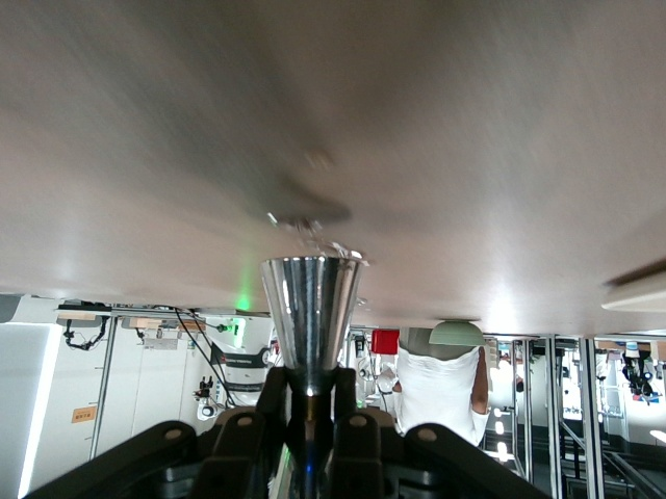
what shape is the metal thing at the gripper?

it's a cone shape that flares out toward its rim.

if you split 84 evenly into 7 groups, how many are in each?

each group gets 12.

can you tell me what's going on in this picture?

an upside-down view from a gripper with black fingers at a shiny metal cup by a greyish tabletop, with a bright room and a person in a white top behind it.

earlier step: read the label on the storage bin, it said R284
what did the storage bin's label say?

R284

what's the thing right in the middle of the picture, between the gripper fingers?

a shiny metal cup

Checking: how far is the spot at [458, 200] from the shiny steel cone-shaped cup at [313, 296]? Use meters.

0.058

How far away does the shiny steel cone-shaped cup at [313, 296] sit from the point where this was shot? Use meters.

0.140

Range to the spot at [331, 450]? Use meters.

0.140

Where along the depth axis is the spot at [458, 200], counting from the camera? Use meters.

0.133

